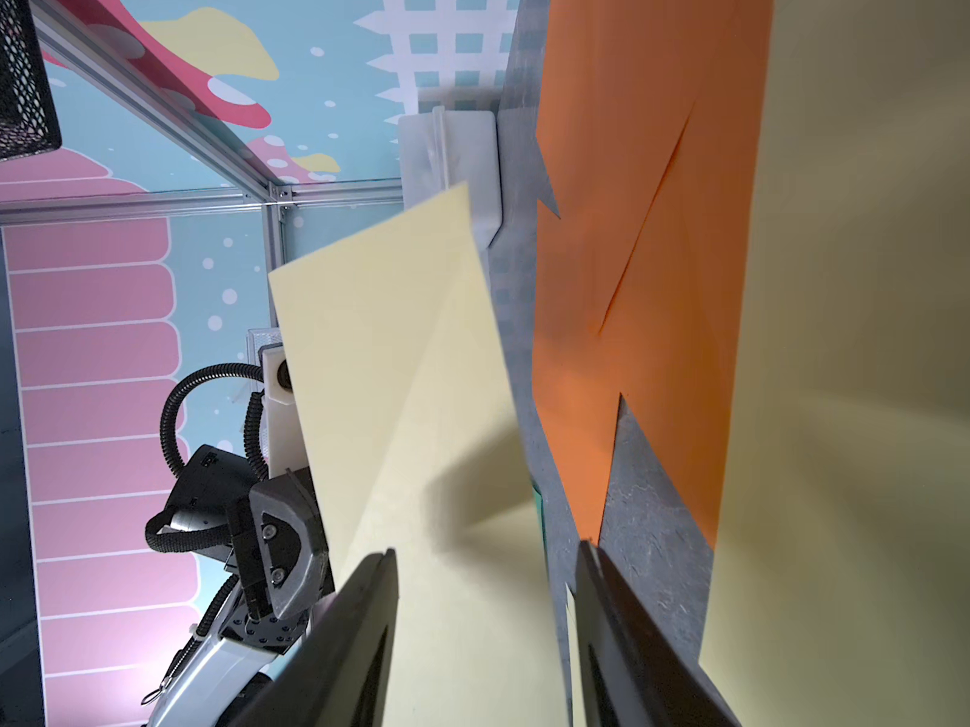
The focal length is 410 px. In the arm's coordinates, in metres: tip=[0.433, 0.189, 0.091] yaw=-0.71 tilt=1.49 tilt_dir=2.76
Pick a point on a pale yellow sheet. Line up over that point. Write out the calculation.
Pale yellow sheet: at (890, 607)
Where the gripper would land: (800, 557)
Gap right in the picture ≈ 0.015 m
Gap up in the picture ≈ 0.015 m (as if seen from straight overhead; perspective puts the point's pixel below the landing spot)
Picture right, in the arm's axes = (cos(yaw), sin(yaw)) = (cos(-0.71), sin(-0.71)) = (0.758, -0.652)
Picture up, in the arm's axes = (-sin(yaw), cos(yaw)) = (0.652, 0.758)
Move = gap right × picture right + gap up × picture up = 0.015 × (0.758, -0.652) + 0.015 × (0.652, 0.758) = (0.021, 0.002) m
Goal = tip + move = (0.433, 0.189) + (0.021, 0.002) = (0.454, 0.191) m
Length of the move = √(0.021² + 0.002²) = 0.021 m
Lined up already (within 0.02 m)? 0.021 ≥ 0.02, so no
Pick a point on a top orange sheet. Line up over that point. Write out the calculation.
Top orange sheet: at (656, 69)
Where the gripper would land: (800, 557)
Gap right in the picture ≈ -0.132 m
Gap up in the picture ≈ 0.066 m
Picture right, in the arm's axes = (cos(yaw), sin(yaw)) = (cos(-0.71), sin(-0.71)) = (0.758, -0.652)
Picture up, in the arm's axes = (-sin(yaw), cos(yaw)) = (0.652, 0.758)
Move = gap right × picture right + gap up × picture up = -0.132 × (0.758, -0.652) + 0.066 × (0.652, 0.758) = (-0.057, 0.136) m
Goal = tip + move = (0.433, 0.189) + (-0.057, 0.136) = (0.376, 0.325) m
Length of the move = √((-0.057)² + 0.136²) = 0.147 m
Lined up already (within 0.02 m)? 0.147 ≥ 0.02, so no
